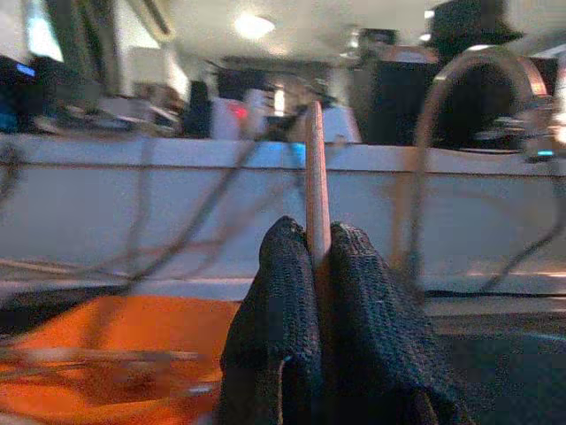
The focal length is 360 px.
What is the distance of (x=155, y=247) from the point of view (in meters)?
0.474

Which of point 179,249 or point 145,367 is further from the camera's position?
point 179,249

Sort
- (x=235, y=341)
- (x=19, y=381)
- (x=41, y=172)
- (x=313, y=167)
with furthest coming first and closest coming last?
(x=41, y=172), (x=19, y=381), (x=313, y=167), (x=235, y=341)

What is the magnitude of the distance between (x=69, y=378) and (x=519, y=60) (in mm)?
483

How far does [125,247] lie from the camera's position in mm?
471

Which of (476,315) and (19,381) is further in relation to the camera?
(476,315)

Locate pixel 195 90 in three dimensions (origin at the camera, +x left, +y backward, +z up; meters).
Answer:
(0.128, -0.518, 0.175)

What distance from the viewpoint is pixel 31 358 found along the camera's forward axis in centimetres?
29.2

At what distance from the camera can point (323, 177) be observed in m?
0.103

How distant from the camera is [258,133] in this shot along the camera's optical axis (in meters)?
0.479

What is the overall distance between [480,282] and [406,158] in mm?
236

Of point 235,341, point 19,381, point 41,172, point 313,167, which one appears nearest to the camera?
point 235,341

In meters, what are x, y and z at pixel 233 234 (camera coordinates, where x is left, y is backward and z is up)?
(0.068, -0.484, -0.029)

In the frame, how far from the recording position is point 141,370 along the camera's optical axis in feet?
1.009

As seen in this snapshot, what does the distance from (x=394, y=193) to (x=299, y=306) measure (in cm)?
45.7

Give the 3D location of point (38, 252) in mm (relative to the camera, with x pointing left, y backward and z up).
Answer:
(319, -465, -52)

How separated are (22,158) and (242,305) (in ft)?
1.609

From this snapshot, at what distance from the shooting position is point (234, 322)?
71 millimetres

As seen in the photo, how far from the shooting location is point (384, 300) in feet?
0.213

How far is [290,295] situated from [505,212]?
564mm

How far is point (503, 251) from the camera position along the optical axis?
1.786ft

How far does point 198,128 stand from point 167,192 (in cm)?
11.4

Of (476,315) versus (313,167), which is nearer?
(313,167)
